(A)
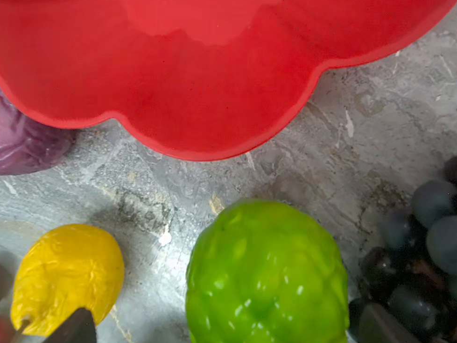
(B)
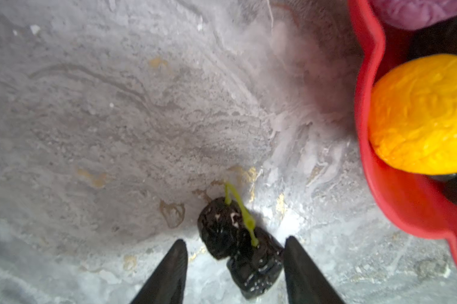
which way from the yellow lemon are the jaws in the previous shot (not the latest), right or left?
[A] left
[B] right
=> [B]
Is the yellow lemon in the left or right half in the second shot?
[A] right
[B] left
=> [A]
